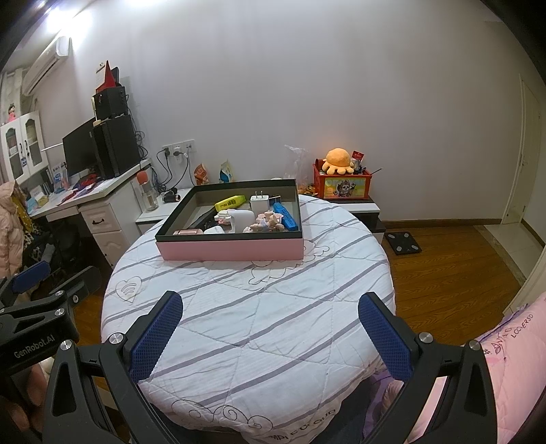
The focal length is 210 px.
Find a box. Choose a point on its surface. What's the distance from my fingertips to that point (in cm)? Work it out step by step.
Where the fingertips would meet: pixel (270, 292), depth ≈ 12.9 cm
Box: pixel (285, 245), depth ≈ 35.6 cm
Ahead = object depth - fingertip depth = 35.6 - 12.9 = 22.7 cm
Right of the fingertips ≈ 2.7 cm
Down from the fingertips ≈ -1.7 cm
Straight-line distance = sqrt(ahead^2 + right^2 + down^2) = sqrt(22.7^2 + 2.7^2 + (-1.7)^2) = 22.9 cm
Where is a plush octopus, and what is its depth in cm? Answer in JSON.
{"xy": [338, 159], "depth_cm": 110.0}
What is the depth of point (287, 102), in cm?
108.5
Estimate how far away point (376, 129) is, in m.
1.14
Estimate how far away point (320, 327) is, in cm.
25.7
